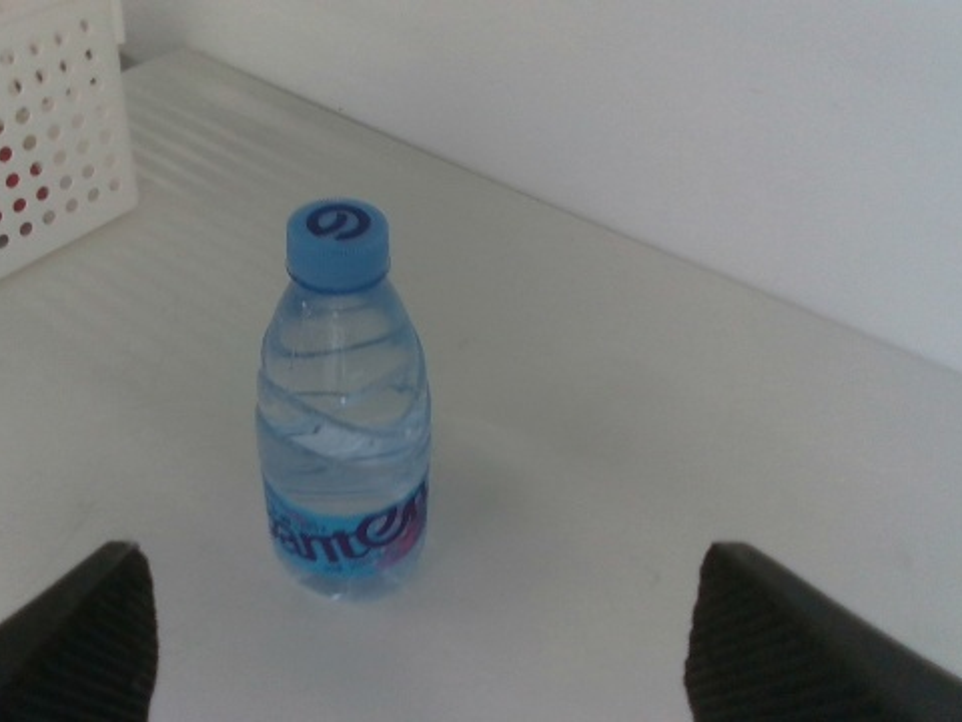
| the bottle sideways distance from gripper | Left 2 cm |
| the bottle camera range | 28 cm |
